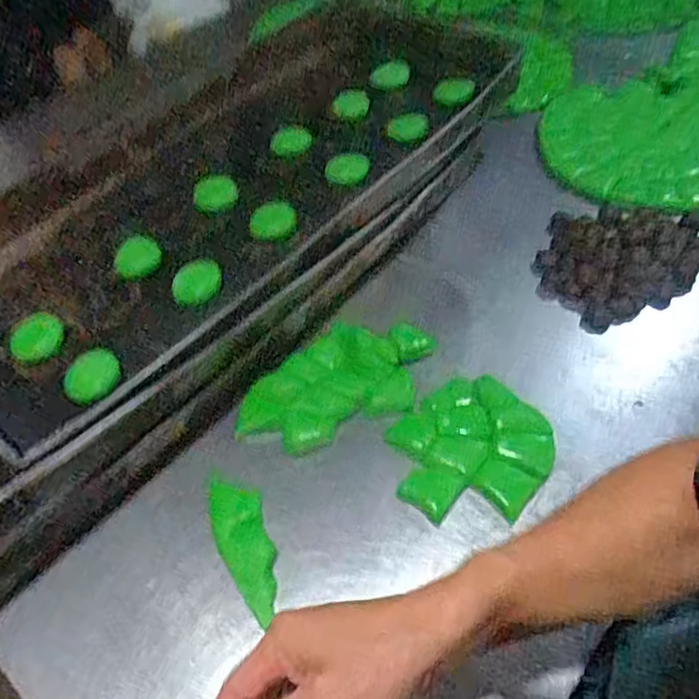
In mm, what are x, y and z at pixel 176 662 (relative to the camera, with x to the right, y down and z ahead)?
(-144, 261, 503)

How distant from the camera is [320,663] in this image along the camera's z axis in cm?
30.4

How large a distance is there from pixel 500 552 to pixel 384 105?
0.509m

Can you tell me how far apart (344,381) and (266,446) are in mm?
104

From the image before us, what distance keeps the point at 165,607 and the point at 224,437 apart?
6.42 inches

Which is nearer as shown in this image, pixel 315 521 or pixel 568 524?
pixel 568 524

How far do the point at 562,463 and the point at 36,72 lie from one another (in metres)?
0.672

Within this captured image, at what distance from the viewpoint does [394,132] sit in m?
0.721

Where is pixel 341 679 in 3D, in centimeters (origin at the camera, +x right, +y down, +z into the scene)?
(-0.4, 16.3, 29.9)

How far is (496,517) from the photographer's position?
0.555 meters

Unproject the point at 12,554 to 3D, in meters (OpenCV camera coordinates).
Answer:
(-0.296, 0.180, 0.530)

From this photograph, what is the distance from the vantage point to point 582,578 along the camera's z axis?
0.341 metres

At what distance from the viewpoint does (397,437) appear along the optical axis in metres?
0.602

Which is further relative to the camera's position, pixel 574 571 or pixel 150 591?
pixel 150 591

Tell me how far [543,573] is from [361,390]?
0.315 meters

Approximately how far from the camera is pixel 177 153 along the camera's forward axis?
693mm

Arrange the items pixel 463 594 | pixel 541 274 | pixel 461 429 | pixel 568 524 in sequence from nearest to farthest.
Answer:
pixel 463 594
pixel 568 524
pixel 461 429
pixel 541 274

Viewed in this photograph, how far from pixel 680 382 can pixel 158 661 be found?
1.974ft

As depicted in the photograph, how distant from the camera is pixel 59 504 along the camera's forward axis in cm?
56.0

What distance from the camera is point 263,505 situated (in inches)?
22.64

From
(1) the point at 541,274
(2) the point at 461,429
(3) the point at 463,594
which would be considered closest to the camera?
(3) the point at 463,594

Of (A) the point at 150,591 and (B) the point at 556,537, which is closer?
(B) the point at 556,537

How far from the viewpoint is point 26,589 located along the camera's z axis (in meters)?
0.525
